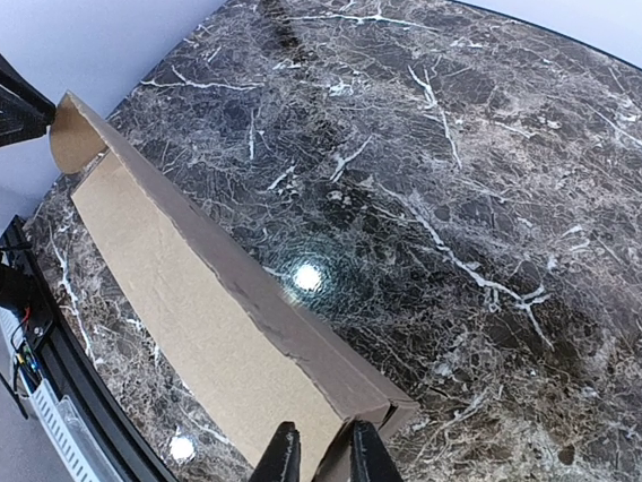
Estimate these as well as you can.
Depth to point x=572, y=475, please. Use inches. 9.0 inches
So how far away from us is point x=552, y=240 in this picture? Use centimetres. 31.4 centimetres
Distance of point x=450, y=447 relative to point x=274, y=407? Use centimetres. 20.2 centimetres
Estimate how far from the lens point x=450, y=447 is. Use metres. 0.270 metres
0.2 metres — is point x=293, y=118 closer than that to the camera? No
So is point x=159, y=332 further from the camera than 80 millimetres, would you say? Yes
